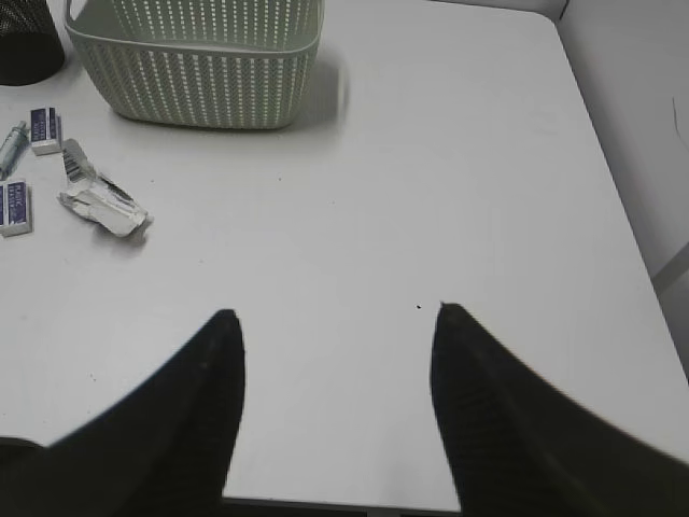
<question>How far does the basket at (195, 64) sit to either side of the jaws?</question>
<answer>10.7cm left</answer>
<question>How far past the fingertips, in the pointing direction, is the waste paper at (103, 199)?</question>
<answer>Approximately 28.8cm</answer>
<question>how far ahead of the gripper tips is the basket at (195, 64) along its axis</question>
<answer>Approximately 33.6cm</answer>
<question>In this wrist-cam shot, is the waste paper at (103, 199) right of the fingers? (Y/N)</question>
<answer>N</answer>
<question>In camera terms, does the TCP go up or down to point at the basket at (195, 64)?</question>
<answer>Up</answer>
